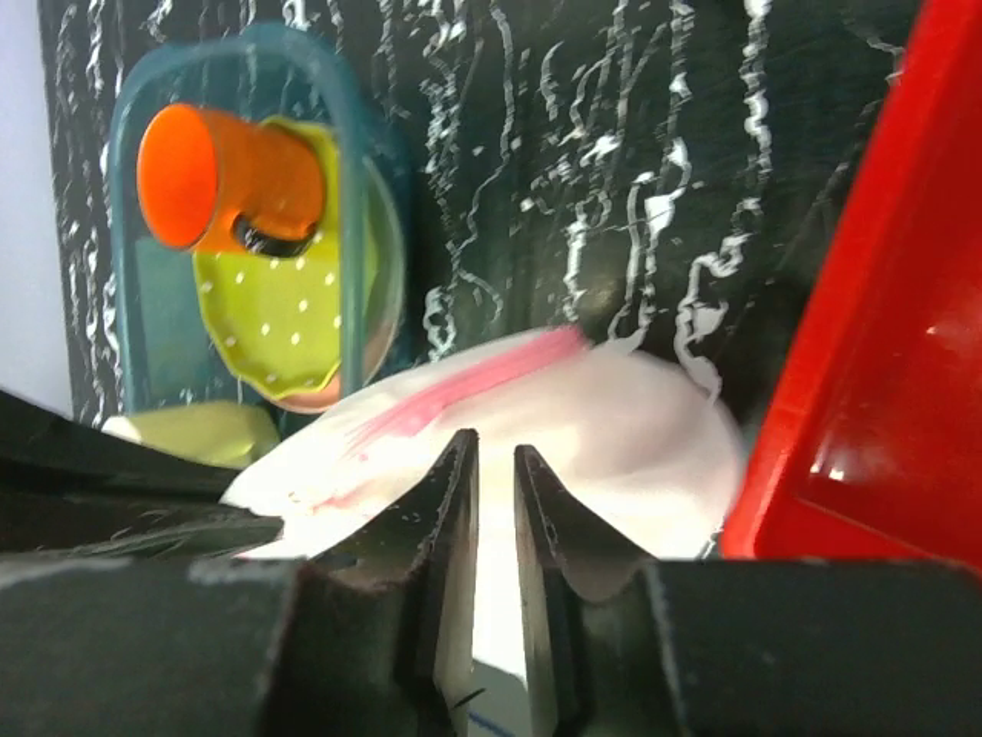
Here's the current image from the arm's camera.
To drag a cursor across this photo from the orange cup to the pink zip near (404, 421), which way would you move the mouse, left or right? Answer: Right.
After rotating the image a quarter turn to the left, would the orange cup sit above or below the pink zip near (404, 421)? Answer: Below.
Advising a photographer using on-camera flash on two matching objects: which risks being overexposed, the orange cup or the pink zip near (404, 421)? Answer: The pink zip.
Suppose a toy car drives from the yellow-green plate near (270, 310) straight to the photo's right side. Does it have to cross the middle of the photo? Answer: Yes.
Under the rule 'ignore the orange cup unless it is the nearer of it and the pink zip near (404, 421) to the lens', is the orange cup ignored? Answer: Yes.
